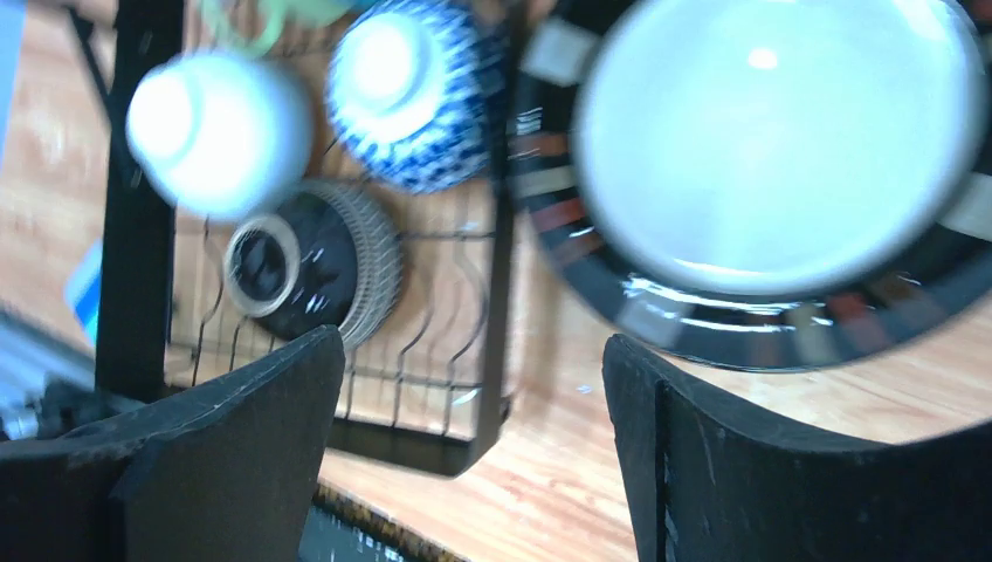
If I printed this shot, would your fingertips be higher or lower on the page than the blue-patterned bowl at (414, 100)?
The fingertips are lower in the shot.

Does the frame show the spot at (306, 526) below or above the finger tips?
In the frame, the spot at (306, 526) is below the finger tips.

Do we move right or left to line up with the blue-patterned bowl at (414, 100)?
The blue-patterned bowl at (414, 100)? left.

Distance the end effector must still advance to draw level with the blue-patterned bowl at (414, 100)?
About 15.4 centimeters, forward only.

